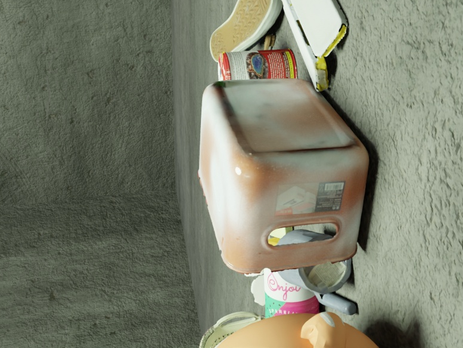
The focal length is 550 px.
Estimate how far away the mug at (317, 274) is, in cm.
77.8
